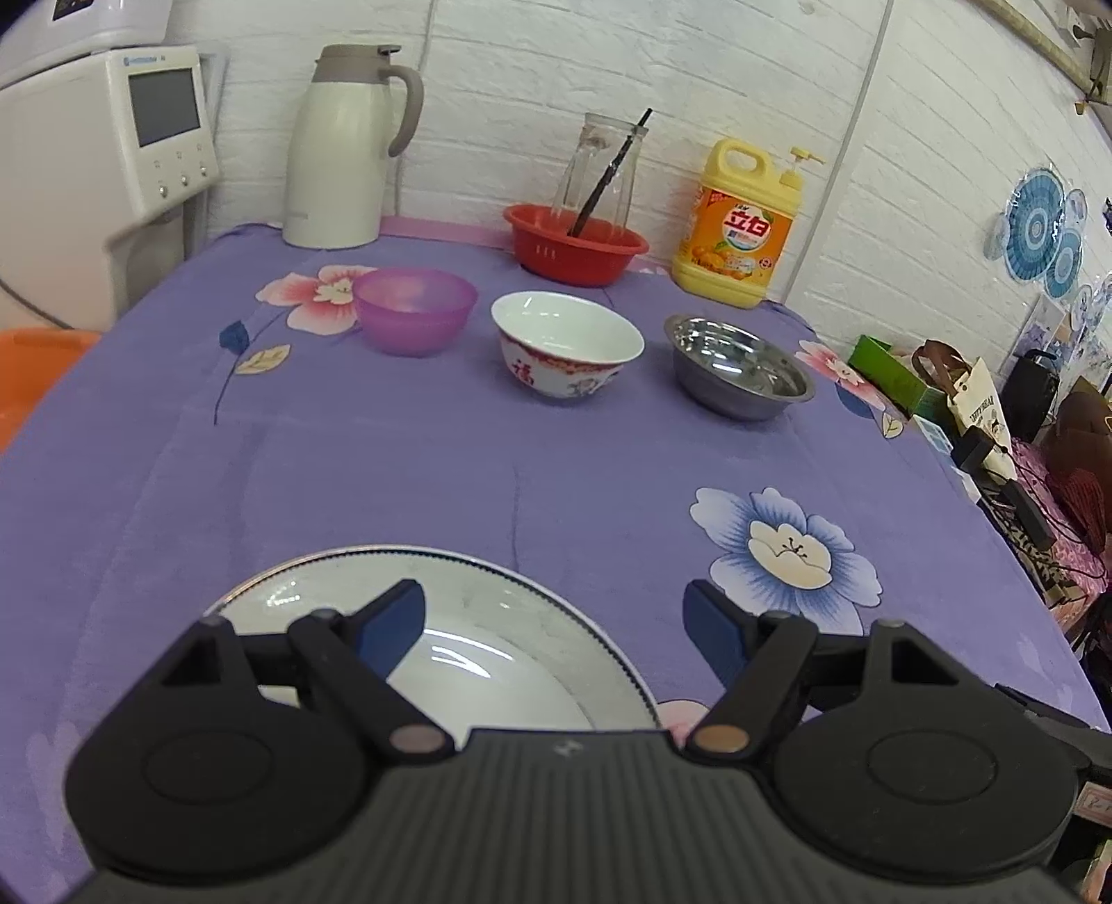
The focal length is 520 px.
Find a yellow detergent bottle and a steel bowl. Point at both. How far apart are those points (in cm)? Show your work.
Yellow detergent bottle: pixel (743, 211), depth ≈ 62.0 cm
Steel bowl: pixel (743, 362), depth ≈ 47.0 cm
Offset in the image plane ≈ 25.5 cm
Depth offset = 62.0 − 47.0 = 15.0 cm
Straight-line distance = √(offset in the image plane² + depth offset²) = √(25.5² + 15.0²) = 29.6 cm
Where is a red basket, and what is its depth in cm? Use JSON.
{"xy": [592, 259], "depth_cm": 56.1}
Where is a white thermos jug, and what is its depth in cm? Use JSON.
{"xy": [341, 145], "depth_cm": 46.1}
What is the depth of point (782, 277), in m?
0.82
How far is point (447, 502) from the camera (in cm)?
27.4
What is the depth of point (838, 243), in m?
0.78
